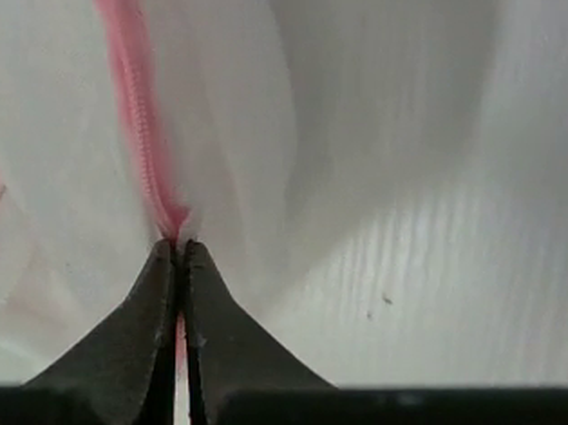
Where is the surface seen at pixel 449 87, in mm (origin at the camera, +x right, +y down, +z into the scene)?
(44, -34, 196)

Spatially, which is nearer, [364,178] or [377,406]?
[377,406]

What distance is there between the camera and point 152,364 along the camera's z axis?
85 mm

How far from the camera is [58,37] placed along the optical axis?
0.190 m

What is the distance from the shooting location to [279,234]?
231mm

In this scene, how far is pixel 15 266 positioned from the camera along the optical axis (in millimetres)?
282

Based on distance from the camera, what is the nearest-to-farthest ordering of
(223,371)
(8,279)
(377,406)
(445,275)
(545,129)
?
(377,406)
(223,371)
(545,129)
(445,275)
(8,279)

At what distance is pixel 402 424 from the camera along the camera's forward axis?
34 millimetres

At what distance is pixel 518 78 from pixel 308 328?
10.2 centimetres

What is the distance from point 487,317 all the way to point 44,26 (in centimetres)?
14.9

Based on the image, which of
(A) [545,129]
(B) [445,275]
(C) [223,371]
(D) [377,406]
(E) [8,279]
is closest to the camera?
(D) [377,406]

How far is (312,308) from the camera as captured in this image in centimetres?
23.5

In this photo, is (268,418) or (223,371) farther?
(223,371)

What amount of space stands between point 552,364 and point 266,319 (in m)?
0.088

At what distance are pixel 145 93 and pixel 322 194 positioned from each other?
86mm

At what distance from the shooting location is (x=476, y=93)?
0.193 meters

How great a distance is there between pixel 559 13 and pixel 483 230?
0.060 meters

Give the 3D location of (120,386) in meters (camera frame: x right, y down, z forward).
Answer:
(-0.018, 0.019, 0.077)

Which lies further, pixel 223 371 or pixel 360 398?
pixel 223 371

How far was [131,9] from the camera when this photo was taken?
151mm

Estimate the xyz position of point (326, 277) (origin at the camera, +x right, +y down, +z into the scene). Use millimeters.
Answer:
(13, 20, 229)

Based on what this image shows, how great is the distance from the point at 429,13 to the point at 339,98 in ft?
0.116

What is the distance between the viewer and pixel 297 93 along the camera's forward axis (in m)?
0.218
